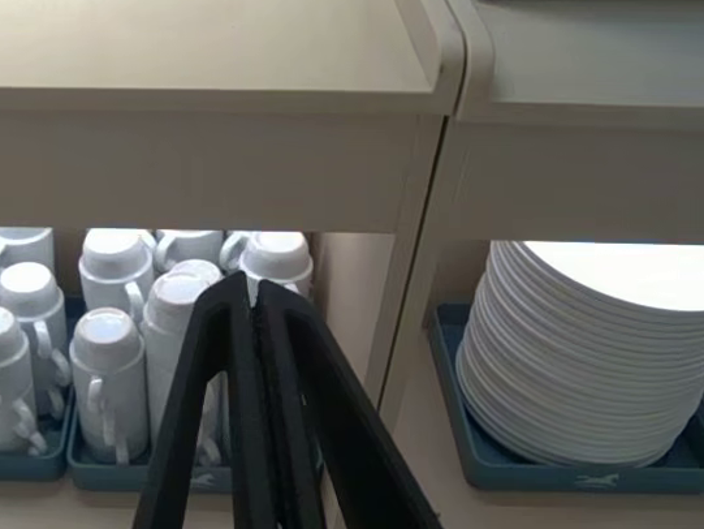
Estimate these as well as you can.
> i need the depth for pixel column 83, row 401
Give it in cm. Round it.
It's about 82 cm away.
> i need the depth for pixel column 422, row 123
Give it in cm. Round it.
It's about 53 cm away.
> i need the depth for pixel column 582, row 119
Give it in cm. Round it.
It's about 54 cm away.
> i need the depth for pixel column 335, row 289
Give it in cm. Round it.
It's about 82 cm away.
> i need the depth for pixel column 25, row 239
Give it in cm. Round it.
It's about 85 cm away.
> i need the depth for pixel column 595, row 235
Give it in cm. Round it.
It's about 60 cm away.
